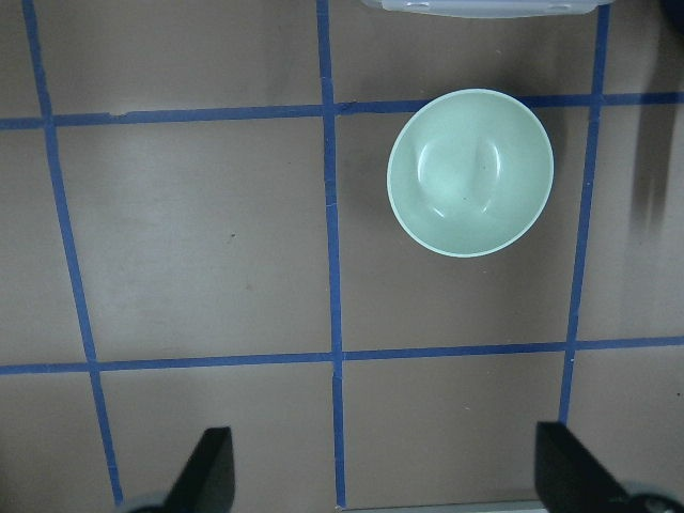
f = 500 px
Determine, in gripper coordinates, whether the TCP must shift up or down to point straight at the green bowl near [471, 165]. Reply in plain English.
In the end effector's frame, pointing straight at the green bowl near [471, 165] requires the gripper to move up.
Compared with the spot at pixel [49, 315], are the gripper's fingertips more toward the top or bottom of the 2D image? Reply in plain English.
The gripper's fingertips are nearer the bottom of the 2D image than the spot at pixel [49, 315].
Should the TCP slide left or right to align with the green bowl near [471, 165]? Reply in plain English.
The green bowl near [471, 165] lies to the gripper's right.
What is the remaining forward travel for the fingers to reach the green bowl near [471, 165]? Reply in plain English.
The forward offset of the green bowl near [471, 165] from the gripper's fingertips along the approach axis is 305 mm.
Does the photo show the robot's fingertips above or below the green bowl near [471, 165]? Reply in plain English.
In the photo, the robot's fingertips are below the green bowl near [471, 165].
